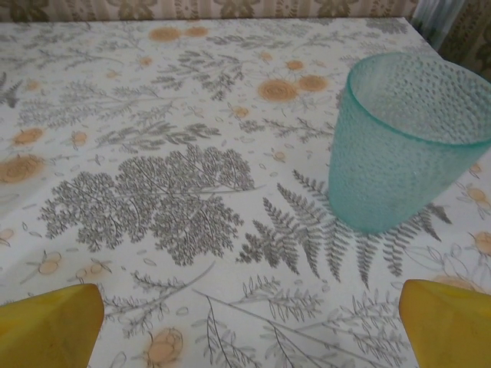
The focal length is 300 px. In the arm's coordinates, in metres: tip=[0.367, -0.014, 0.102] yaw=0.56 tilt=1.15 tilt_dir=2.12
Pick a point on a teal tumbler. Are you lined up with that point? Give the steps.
Teal tumbler: at (399, 141)
Where the gripper would land if it went straight down: (247, 356)
Gap right in the image ≈ 0.068 m
Gap up in the image ≈ 0.066 m
Image right, in the arm's axes = (cos(yaw), sin(yaw)) = (cos(0.56), sin(0.56)) = (0.847, 0.531)
Image up, in the arm's axes = (-sin(yaw), cos(yaw)) = (-0.531, 0.847)
Move = gap right * image right + gap up * image up = 0.068 * (0.847, 0.531) + 0.066 * (-0.531, 0.847) = (0.023, 0.092) m
Target = tip + move = (0.367, -0.014) + (0.023, 0.092) = (0.390, 0.078) m
Length of the move = sqrt(0.023^2 + 0.092^2) = 0.095 m
Lined up (within 0.02 m)? 0.095 >= 0.02, so no
